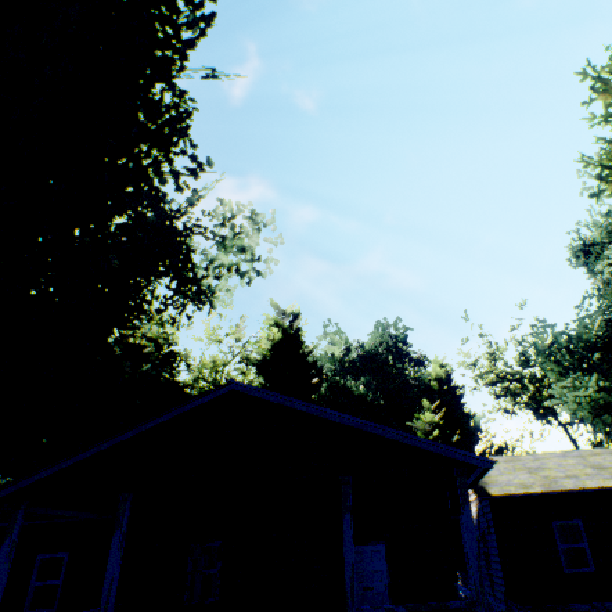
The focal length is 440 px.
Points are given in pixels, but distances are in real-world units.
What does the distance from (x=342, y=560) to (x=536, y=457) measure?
11538 millimetres

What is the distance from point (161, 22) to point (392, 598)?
63.1 feet

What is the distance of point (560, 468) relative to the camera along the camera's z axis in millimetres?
16995

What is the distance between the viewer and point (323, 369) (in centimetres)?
6776

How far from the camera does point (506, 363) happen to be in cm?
5327

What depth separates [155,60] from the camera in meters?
17.0

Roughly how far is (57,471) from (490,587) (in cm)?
1617

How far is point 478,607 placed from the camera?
26.3ft

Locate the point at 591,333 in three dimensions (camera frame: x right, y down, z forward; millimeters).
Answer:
(19582, 1870, 28044)

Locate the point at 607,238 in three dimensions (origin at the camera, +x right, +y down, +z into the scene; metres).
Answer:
(21.46, -4.75, 29.06)

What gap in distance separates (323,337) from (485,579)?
5295 centimetres

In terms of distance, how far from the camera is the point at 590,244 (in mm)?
35000

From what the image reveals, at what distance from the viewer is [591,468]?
16.4 meters

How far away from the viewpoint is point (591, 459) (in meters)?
18.0

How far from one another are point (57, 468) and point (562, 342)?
1280 inches

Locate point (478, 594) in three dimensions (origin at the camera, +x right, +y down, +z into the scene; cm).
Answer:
(333, 553, 812)

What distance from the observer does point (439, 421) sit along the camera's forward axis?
4149cm
